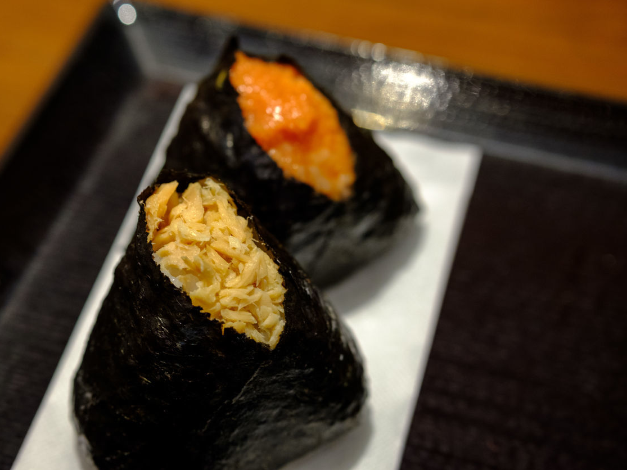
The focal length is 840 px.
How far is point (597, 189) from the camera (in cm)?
35.4
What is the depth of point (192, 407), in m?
0.24
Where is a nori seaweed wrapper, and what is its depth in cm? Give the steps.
Location: (210, 375)
Edge pixels: (78, 371), (362, 382)
Apparent size = sqrt((362 - 78)^2 + (382 - 371)^2) = 284 px
True size: about 8.4 cm
Distance = focal length * true size / apparent size = 840 * 8.4 / 284 = 24.8 cm
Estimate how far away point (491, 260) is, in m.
0.34
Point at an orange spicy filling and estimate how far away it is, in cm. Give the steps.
Location: (294, 125)
Edge pixels: (235, 53), (349, 194)
Apparent size = sqrt((349 - 235)^2 + (194 - 53)^2) = 181 px
True size: about 6.2 cm
Distance = focal length * true size / apparent size = 840 * 6.2 / 181 = 28.8 cm
